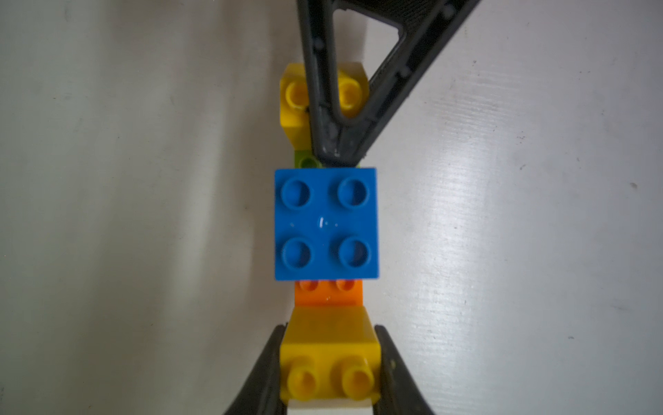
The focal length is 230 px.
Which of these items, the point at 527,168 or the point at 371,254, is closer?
the point at 371,254

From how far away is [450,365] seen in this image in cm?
15.8

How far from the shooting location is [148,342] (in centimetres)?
15.7

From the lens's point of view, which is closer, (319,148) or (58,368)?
(319,148)

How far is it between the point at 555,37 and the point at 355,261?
235 millimetres

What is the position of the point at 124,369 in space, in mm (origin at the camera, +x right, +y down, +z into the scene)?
(-140, 103, 156)

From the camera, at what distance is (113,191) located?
0.537 ft

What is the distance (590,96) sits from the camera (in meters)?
0.172

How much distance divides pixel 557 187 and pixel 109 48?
343 millimetres

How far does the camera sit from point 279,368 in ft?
0.237

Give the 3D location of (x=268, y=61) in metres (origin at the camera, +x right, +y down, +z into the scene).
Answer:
(-0.047, -0.101, 0.171)

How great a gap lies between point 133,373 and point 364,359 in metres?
0.178

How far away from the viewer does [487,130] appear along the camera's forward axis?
0.169 m

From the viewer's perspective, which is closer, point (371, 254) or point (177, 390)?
point (371, 254)

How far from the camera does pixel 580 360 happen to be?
0.523 feet

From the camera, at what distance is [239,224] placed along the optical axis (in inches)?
6.42

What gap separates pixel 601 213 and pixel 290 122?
0.747 feet

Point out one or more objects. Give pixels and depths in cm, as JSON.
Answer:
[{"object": "yellow brick", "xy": [330, 359], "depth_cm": 7.3}, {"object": "orange brick", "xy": [328, 292], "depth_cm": 9.9}, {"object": "blue square brick", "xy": [325, 223], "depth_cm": 7.4}]
